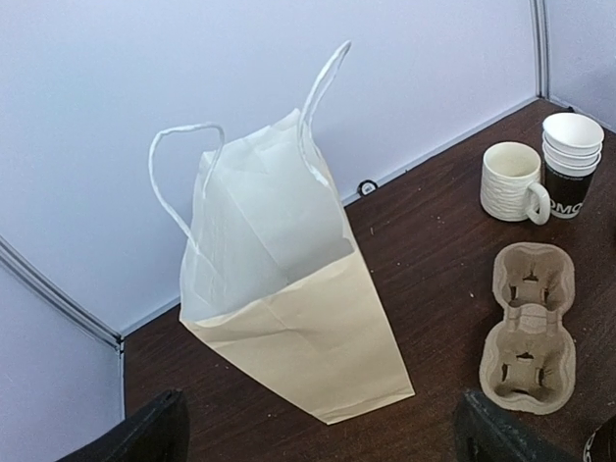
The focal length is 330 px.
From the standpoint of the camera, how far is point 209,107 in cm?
46.8

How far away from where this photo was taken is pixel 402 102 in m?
0.569

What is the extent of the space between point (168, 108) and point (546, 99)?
0.849 metres

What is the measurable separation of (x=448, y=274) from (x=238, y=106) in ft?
1.310

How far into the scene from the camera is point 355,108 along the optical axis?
54.8 cm

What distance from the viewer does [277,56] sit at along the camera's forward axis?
45.7 centimetres

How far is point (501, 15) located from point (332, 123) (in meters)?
0.455

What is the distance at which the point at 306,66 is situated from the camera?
48.1 centimetres

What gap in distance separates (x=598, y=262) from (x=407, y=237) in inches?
11.81

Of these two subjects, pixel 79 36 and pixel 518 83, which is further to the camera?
pixel 518 83

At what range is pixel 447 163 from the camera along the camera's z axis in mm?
587

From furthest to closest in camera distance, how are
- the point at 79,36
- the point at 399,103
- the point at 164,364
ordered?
the point at 399,103 → the point at 164,364 → the point at 79,36

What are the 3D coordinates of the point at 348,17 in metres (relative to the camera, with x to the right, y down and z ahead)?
(0.062, -0.343, 0.452)

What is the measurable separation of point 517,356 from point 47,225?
73.4 centimetres

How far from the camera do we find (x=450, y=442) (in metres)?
0.280

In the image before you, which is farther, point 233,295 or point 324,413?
point 324,413

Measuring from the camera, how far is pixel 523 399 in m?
0.245

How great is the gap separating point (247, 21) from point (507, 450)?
52.5 centimetres

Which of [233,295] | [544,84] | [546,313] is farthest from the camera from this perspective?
[544,84]

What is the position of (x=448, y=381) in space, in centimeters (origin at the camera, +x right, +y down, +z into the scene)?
(16.2, 17.3, 33.0)

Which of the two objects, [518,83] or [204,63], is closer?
[204,63]

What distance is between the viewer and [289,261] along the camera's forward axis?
0.455 metres

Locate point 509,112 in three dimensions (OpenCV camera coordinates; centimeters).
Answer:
(46.3, -28.0, 63.5)
